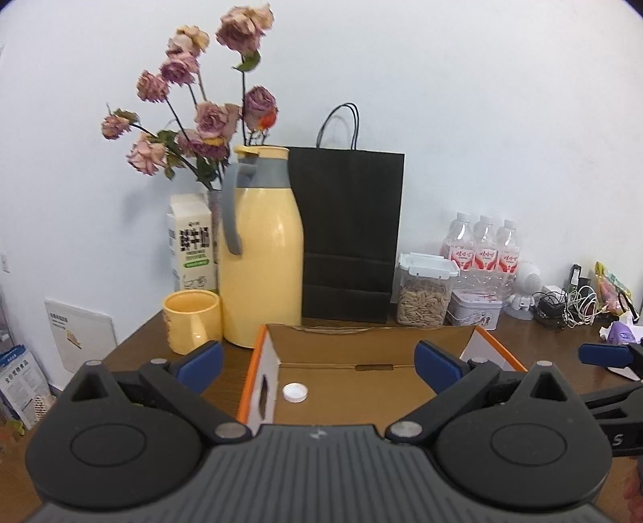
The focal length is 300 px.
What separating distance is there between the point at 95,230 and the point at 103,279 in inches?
5.98

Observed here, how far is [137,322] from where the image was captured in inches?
30.83

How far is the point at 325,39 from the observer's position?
533mm

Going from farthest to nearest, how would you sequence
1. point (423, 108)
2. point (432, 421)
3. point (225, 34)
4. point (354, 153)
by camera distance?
point (423, 108) > point (354, 153) > point (225, 34) > point (432, 421)

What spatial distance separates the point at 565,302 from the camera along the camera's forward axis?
0.575 m

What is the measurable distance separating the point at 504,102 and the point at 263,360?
0.739 m

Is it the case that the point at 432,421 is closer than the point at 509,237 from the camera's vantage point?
Yes

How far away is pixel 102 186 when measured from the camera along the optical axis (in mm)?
675

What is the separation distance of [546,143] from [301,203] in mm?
634

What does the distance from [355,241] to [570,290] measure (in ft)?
2.025

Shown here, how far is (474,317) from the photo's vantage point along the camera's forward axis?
21.32 inches

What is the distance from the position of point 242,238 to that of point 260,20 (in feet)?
1.029

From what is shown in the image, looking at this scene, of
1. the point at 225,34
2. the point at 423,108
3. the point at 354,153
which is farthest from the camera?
the point at 423,108

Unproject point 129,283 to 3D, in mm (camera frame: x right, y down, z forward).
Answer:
(-552, 41, 748)

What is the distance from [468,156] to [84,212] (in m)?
1.066

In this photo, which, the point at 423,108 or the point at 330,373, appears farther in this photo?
the point at 423,108

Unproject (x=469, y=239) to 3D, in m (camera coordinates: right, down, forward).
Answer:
(0.334, -0.066, 0.610)

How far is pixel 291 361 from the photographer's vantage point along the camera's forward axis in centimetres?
41.8

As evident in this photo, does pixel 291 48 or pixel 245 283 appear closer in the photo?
pixel 245 283

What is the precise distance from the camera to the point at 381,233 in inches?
21.10

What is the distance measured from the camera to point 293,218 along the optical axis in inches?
17.65

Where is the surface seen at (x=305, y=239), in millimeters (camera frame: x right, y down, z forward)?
(-26, -55, 564)

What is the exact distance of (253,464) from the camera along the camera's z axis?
0.157 feet
